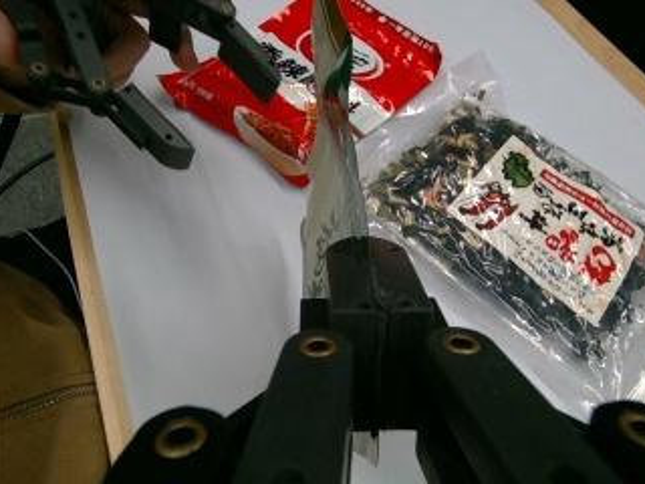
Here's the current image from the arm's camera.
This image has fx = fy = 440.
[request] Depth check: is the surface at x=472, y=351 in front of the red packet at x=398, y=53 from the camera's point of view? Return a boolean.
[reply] true
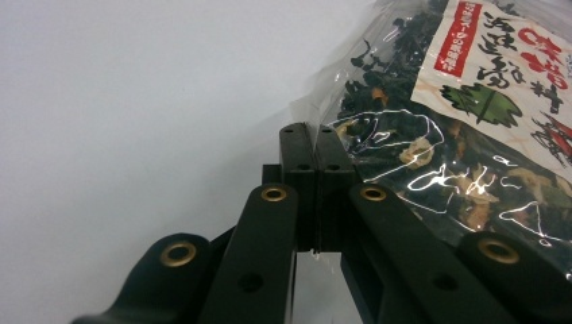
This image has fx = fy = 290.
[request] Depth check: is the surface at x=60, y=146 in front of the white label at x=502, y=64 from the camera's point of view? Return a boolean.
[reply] true
